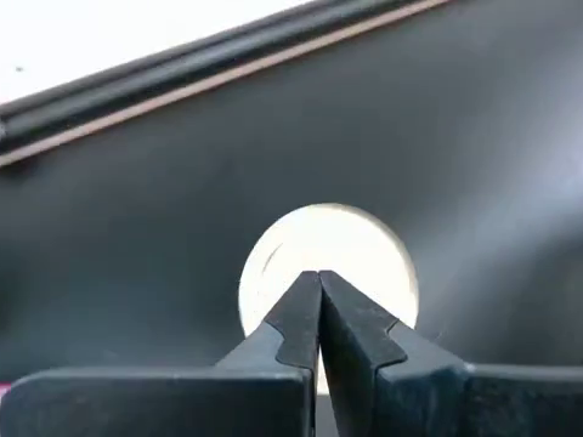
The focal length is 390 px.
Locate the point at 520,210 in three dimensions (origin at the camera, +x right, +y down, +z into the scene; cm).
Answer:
(15.3, -0.5, 26.5)

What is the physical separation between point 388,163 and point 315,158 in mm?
48

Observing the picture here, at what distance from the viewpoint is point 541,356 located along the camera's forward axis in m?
0.24

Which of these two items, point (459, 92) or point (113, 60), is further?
point (459, 92)

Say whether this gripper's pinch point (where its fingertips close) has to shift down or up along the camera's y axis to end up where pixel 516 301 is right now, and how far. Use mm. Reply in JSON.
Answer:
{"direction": "down", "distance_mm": 33}

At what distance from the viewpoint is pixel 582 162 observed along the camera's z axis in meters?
0.28

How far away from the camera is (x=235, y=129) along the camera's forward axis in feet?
0.79

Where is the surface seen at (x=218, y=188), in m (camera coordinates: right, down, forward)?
(-0.043, -0.017, 0.231)

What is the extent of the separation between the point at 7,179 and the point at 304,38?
198mm

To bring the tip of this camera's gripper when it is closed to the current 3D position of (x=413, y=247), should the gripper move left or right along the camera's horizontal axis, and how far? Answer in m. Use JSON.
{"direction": "right", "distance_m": 0.067}

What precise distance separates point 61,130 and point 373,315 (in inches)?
8.62

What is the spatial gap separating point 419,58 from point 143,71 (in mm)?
185

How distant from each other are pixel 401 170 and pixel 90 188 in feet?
0.61

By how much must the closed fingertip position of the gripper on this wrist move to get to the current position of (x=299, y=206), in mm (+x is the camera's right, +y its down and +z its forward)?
(-4, -27, 128)

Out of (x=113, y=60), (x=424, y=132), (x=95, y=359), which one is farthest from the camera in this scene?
(x=424, y=132)

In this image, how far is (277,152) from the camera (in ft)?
0.80

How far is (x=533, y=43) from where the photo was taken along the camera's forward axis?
0.30m

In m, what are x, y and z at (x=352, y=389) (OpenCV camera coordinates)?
(0.011, 0.031, 0.071)

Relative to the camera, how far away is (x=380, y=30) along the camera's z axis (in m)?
0.28

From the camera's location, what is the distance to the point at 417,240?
0.808 ft

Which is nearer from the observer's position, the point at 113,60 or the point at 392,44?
the point at 113,60

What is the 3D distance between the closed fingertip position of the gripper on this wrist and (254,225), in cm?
12.5

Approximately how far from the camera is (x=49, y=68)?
0.725 feet

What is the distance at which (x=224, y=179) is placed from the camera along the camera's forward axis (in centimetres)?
23.3

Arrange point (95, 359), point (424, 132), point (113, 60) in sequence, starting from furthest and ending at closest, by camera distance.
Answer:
point (424, 132)
point (113, 60)
point (95, 359)

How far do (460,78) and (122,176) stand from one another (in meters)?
0.24
